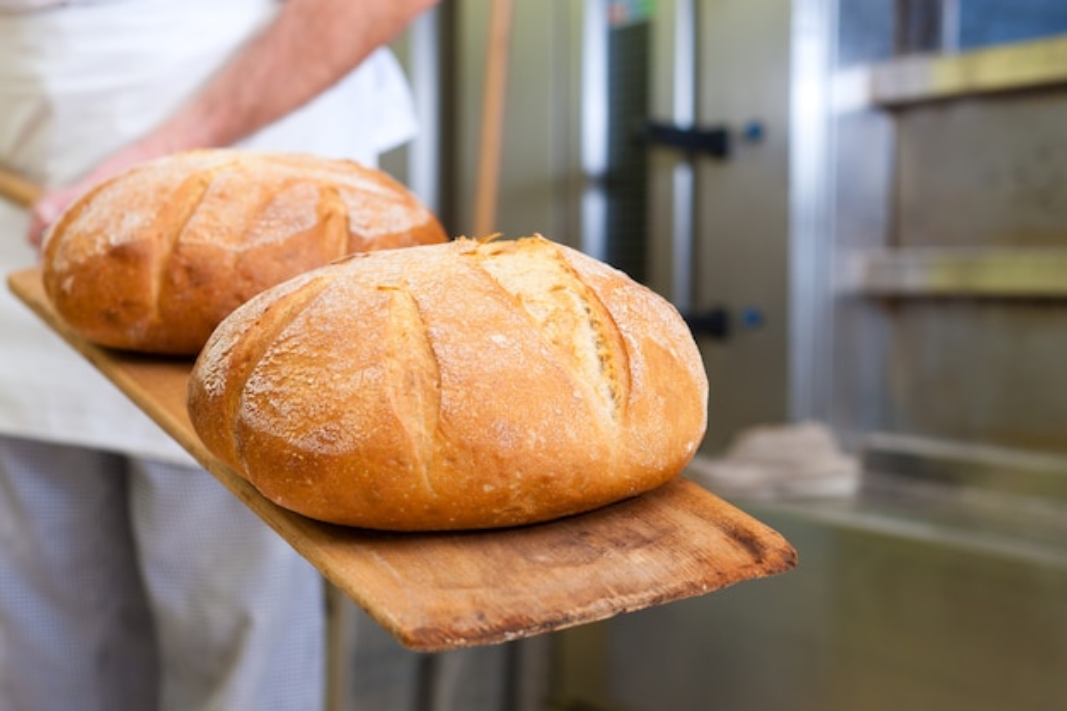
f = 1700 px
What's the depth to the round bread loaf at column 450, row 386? Approximately 87.0 cm
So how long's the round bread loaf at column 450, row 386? Approximately 27.0 cm
